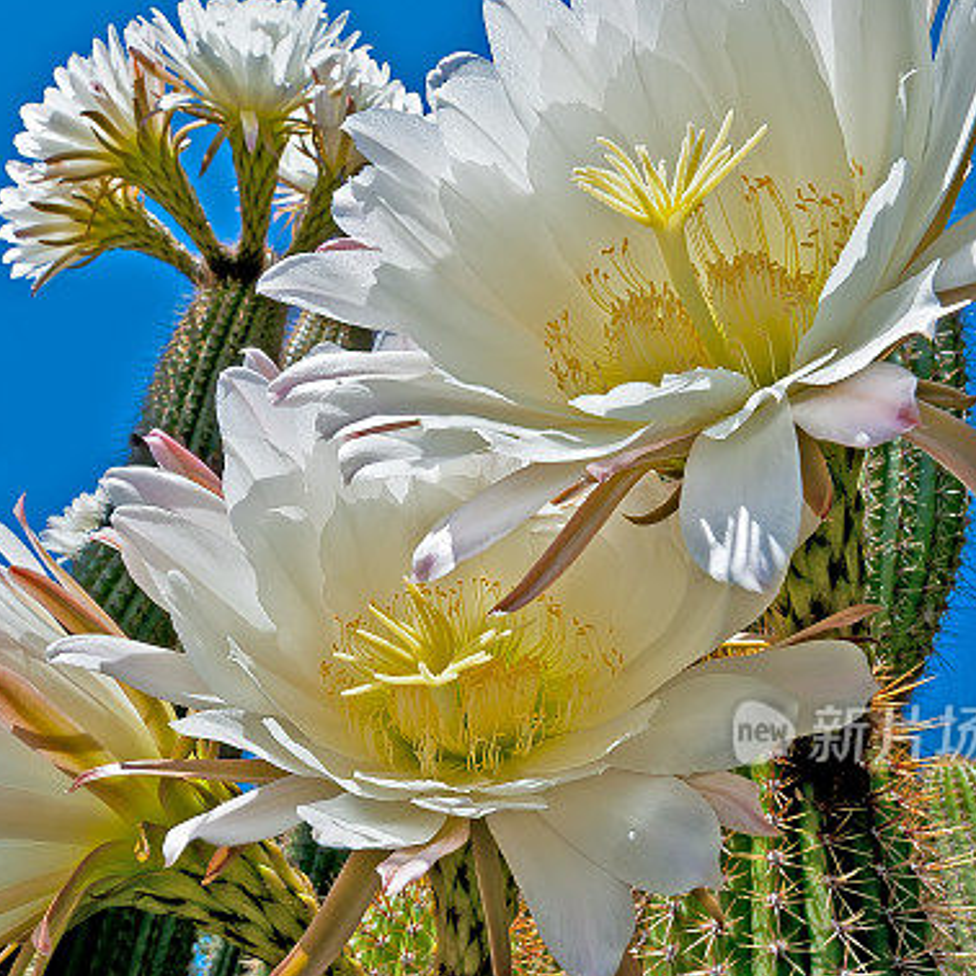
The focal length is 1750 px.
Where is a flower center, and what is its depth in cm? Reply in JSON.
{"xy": [701, 267], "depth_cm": 34.9}
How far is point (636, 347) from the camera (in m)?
0.340
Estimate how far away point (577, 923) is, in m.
0.285
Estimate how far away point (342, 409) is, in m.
0.313
